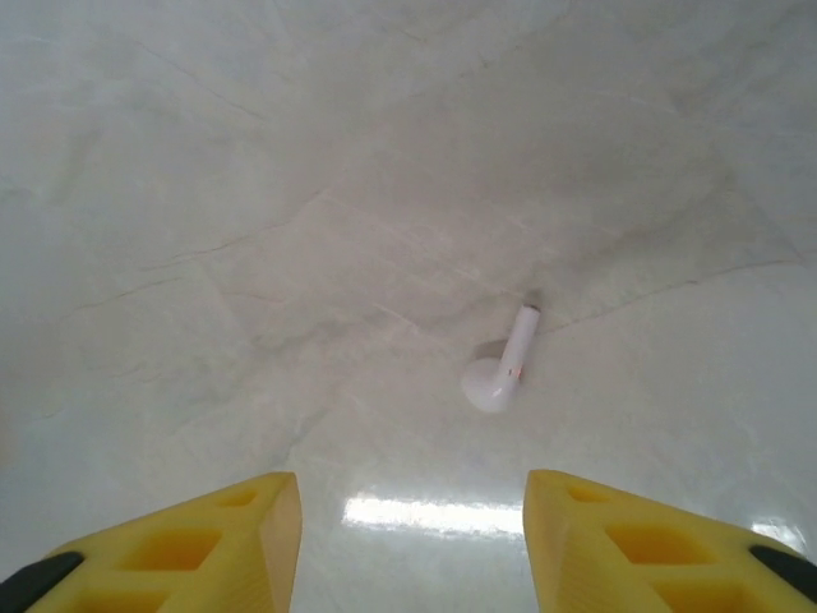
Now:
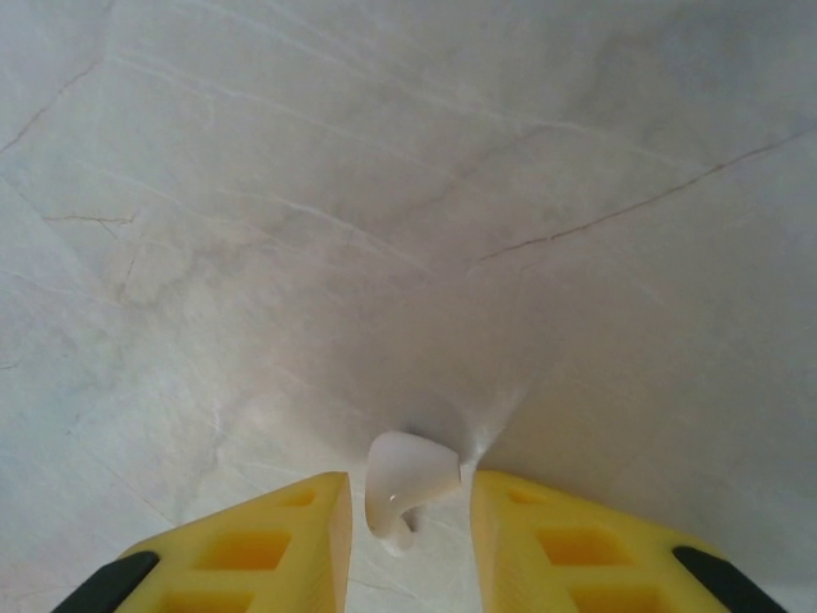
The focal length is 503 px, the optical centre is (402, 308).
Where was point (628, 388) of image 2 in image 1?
[538, 418]
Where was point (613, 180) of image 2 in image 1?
[535, 319]
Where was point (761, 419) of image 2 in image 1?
[596, 437]
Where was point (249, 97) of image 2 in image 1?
[371, 254]
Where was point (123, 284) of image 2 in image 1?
[261, 335]
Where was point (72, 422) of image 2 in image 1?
[181, 423]
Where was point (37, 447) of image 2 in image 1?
[140, 442]
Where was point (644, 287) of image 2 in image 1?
[546, 368]
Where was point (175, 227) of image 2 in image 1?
[308, 309]
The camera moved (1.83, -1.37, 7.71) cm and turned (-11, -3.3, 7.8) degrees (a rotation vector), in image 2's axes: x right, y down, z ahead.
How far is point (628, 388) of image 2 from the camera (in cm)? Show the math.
Same point in image 1: (538, 418)
Lens distortion: small
Corrected for the turn = (538, 418) rotated by (11, 3.3, -7.8) degrees = (574, 300)
Shift in y = 300 − 388 = -88 px
Pixels from centre = 300 − 308 = -8 px
Depth = (focal length × move down − pixels from centre × move ahead) ÷ shift = (503 × (-1.37) − (-8) × 7.71) ÷ (-88) = (-689.11 − (-61.68)) ÷ (-88) = -627.43 ÷ (-88) = 7.1 cm
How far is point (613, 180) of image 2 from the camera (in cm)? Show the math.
Same point in image 1: (535, 319)
Lens distortion: small
Corrected for the turn = (535, 319) rotated by (11, 3.3, -7.8) degrees = (563, 200)
Shift in x = 563 − 613 = -50 px
Pixels from centre = 563 − 402 = 161 px
Depth = (focal length × move right − pixels from centre × move ahead) ÷ shift = (503 × 1.83 − 161 × 7.71) ÷ (-50) = (920.49 − 1241.31) ÷ (-50) = -320.82 ÷ (-50) = 6.4 cm
